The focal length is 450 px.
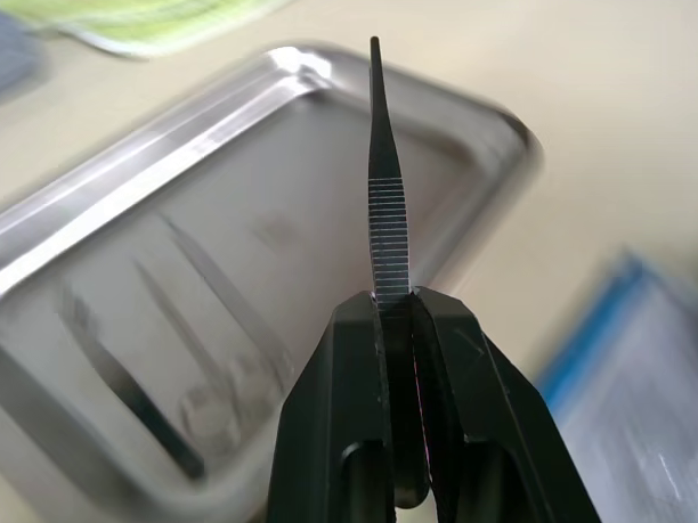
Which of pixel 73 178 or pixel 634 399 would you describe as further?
pixel 73 178

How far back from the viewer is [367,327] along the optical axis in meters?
0.077

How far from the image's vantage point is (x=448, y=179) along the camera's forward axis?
0.290 metres

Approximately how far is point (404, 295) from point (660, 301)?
19.8 centimetres

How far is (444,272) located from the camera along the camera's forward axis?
0.240m

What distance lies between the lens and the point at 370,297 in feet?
0.307

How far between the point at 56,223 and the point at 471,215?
245mm

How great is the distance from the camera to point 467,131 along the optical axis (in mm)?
318

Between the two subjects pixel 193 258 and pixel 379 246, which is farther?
pixel 193 258

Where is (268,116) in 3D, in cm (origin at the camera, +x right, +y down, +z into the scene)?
(-6.1, -11.0, 34.4)

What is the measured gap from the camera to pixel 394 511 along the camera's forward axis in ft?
0.198

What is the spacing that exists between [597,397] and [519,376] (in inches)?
6.29

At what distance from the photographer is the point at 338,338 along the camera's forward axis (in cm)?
7.4

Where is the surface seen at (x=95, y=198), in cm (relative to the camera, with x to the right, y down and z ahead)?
(-15.8, -3.9, 28.0)

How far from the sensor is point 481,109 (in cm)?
31.9

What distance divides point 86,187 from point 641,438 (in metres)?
0.319

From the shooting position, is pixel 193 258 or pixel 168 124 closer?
pixel 193 258

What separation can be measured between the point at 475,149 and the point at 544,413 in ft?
0.888

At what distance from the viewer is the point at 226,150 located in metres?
0.315

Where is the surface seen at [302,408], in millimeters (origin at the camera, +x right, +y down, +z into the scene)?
(-7, 21, 64)

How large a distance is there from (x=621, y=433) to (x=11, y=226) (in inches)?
12.64

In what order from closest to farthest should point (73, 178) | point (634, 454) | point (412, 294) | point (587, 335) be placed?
point (412, 294), point (634, 454), point (587, 335), point (73, 178)

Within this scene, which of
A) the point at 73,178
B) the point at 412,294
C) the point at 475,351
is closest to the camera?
the point at 475,351
